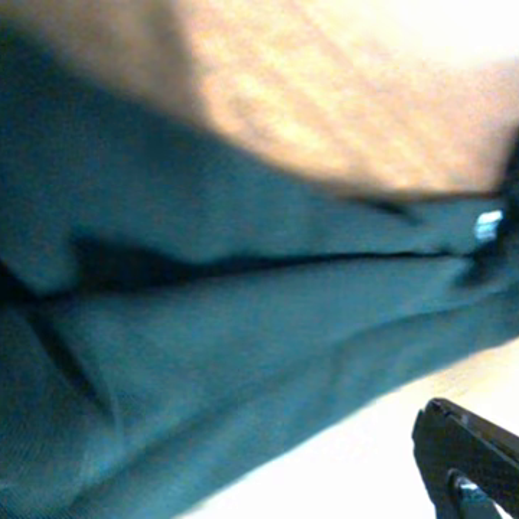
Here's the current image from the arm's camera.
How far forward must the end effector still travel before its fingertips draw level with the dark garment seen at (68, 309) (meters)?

0.032

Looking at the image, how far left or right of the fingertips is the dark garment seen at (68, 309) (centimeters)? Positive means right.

-3.2

